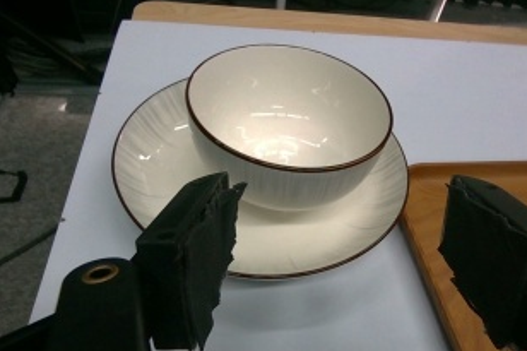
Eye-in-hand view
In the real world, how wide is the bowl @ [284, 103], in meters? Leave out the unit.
0.108
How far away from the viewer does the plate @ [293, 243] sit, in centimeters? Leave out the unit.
21.7
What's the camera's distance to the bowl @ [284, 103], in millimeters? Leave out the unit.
250
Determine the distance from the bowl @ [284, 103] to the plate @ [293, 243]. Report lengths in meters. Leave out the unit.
0.095
